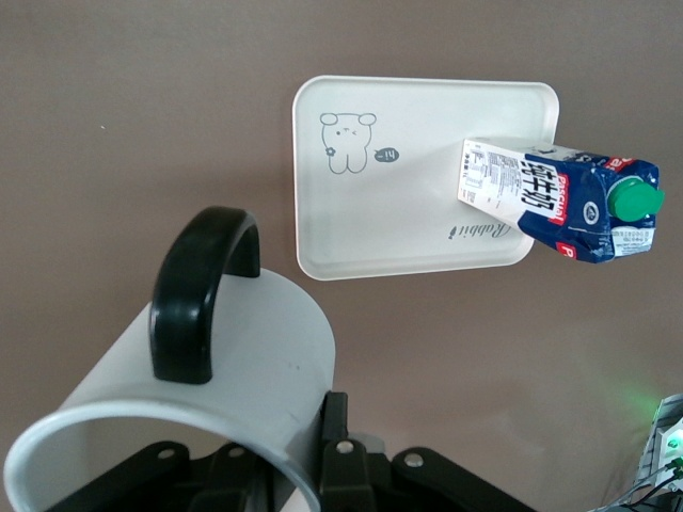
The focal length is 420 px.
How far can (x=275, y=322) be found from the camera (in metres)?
0.14

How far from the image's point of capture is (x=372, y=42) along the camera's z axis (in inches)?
16.07

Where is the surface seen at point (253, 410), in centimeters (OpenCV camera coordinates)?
(-2.5, 4.1, 11.3)

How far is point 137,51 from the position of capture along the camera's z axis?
14.36 inches

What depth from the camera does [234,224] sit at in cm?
11.7

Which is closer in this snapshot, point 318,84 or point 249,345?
point 249,345

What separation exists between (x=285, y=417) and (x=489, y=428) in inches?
25.07

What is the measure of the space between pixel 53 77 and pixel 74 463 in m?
0.35

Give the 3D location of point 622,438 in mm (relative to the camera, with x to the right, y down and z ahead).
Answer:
(515, 331, 760)

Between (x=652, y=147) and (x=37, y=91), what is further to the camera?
(x=652, y=147)

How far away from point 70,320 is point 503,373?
57.2 centimetres

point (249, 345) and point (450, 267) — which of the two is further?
point (450, 267)

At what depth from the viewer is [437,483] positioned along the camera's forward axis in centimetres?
9.9

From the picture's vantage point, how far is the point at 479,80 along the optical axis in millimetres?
448

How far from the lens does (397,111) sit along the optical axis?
17.24 inches

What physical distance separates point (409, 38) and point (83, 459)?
1.409 ft

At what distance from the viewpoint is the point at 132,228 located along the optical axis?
0.42m
